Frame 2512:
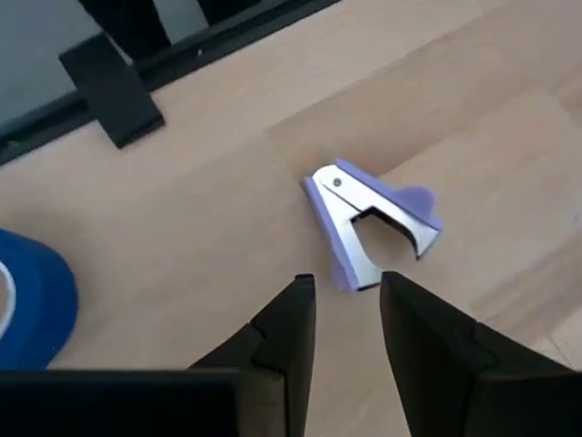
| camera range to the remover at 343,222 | 15 centimeters |
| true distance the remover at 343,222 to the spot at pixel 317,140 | 5 centimeters |
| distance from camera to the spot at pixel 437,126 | 18 centimeters |
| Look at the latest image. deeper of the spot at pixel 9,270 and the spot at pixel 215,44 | The spot at pixel 215,44 |
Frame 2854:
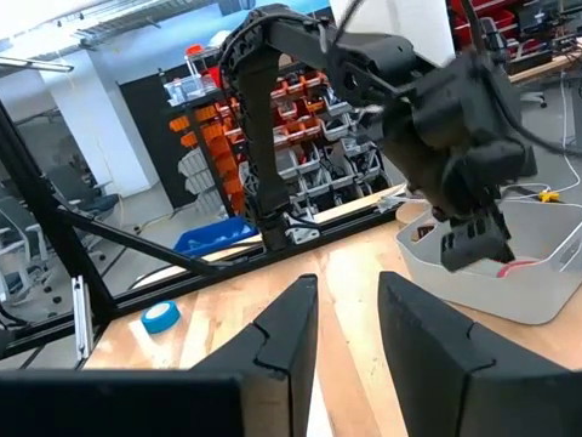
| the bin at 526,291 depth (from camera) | 39 centimeters |
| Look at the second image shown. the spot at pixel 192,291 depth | 78 centimeters |
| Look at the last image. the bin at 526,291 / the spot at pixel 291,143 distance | 214 centimeters |
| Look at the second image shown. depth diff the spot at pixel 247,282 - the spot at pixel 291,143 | -172 centimeters |
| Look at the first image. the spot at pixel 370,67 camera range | 19 centimeters |
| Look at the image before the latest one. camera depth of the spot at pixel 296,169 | 18 centimeters |
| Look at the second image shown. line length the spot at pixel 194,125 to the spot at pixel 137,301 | 220 centimeters |
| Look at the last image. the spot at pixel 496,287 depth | 41 centimeters |
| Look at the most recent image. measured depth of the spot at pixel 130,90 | 485 centimeters |
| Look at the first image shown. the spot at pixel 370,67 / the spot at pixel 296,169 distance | 7 centimeters |
